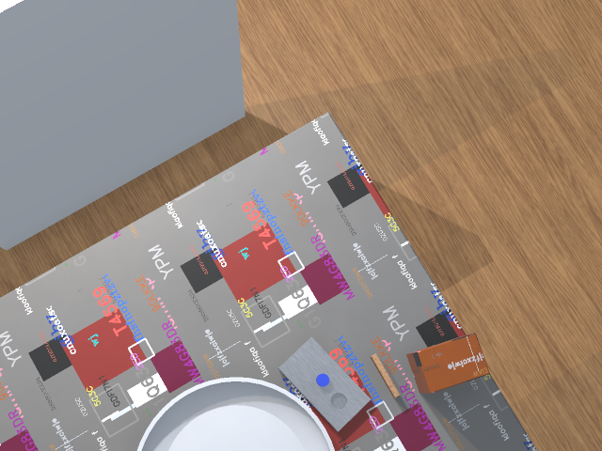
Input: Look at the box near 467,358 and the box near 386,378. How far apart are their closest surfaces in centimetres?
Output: Roughly 2.3 cm
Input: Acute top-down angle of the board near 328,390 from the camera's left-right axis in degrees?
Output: Roughly 46°
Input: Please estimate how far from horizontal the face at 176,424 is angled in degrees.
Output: Roughly 25°
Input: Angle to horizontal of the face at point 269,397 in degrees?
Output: Roughly 32°
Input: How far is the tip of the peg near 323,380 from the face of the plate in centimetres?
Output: Roughly 0.7 cm
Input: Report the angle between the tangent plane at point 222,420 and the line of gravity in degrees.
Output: Roughly 90°
